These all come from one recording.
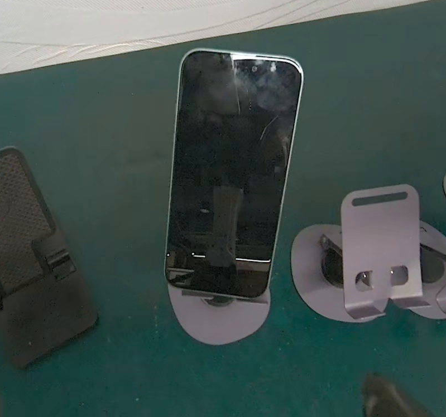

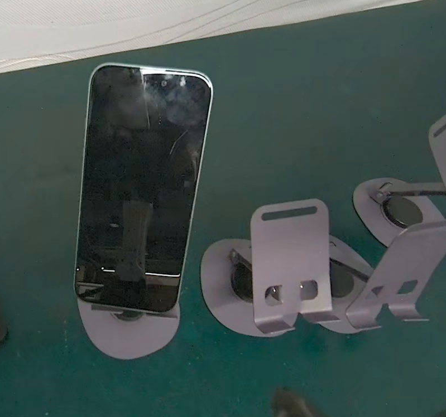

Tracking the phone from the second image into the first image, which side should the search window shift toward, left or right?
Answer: right
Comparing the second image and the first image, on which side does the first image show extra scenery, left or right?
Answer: left
